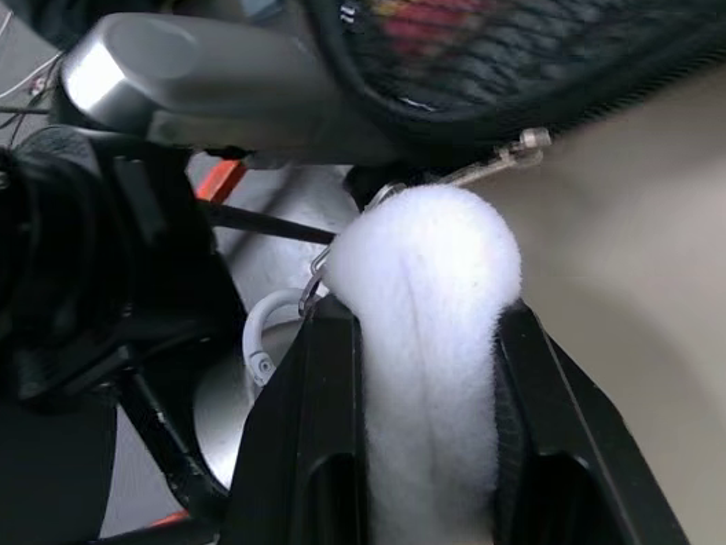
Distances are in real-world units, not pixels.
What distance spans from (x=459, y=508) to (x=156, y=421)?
20.5cm

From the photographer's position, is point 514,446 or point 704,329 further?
point 704,329

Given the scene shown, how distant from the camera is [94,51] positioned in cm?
29.1

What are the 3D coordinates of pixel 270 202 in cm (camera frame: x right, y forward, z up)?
(-17.1, 99.2, 12.8)

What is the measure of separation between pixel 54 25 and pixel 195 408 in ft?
2.949

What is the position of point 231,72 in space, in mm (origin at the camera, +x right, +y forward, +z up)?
(-84, 339, 127)

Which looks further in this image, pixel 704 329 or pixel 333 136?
pixel 333 136

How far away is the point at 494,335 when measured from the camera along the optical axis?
0.073 m

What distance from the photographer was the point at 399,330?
7.4 cm

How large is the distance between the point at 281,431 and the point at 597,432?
3.8 cm

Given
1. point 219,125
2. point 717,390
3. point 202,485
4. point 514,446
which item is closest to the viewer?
point 514,446

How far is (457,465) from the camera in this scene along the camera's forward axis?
0.072m

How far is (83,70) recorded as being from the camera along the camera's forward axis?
294 mm

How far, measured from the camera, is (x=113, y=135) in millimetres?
255

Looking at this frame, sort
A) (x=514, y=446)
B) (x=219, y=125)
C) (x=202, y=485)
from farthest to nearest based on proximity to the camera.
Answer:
(x=219, y=125), (x=202, y=485), (x=514, y=446)

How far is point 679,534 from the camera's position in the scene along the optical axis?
0.059 meters

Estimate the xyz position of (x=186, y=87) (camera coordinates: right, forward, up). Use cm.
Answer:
(-10.4, 31.4, 10.9)

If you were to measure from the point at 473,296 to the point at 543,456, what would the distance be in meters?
0.022

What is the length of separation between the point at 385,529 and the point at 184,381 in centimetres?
20.4

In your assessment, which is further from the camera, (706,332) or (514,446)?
(706,332)

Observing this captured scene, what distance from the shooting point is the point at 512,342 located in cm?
7.1

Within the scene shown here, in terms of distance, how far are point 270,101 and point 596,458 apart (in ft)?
1.141

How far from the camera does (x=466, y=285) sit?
7.5cm
